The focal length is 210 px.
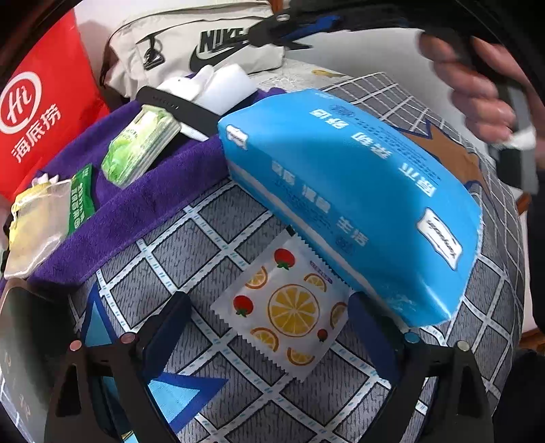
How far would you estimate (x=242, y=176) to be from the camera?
136 millimetres

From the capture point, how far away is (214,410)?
0.082m

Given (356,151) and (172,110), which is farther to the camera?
(172,110)

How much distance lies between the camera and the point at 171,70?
0.207 m

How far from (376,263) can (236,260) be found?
0.081 m

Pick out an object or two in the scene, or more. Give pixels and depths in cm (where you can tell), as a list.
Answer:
- yellow pouch (37,222)
- dark box (20,358)
- fruit-print sachet (286,307): 11.2 cm
- blue tissue pack (358,204): 7.8 cm
- green tissue packet (140,150): 13.5 cm
- grey checked cushion (211,239): 13.3 cm

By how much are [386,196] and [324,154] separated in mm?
34

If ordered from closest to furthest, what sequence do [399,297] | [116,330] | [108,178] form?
[399,297]
[116,330]
[108,178]

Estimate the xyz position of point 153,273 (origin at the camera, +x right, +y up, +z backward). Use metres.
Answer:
(-0.075, -0.024, -0.121)

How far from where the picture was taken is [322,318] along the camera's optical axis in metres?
0.108

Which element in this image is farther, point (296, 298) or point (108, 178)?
point (108, 178)

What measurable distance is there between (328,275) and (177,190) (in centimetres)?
11.2

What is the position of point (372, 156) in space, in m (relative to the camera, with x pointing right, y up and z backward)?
(0.050, 0.039, -0.087)

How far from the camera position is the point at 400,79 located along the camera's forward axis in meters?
0.275

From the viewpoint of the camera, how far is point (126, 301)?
11.0 cm

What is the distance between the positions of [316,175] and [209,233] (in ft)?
0.267

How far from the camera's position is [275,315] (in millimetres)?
110

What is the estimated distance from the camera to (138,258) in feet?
0.405
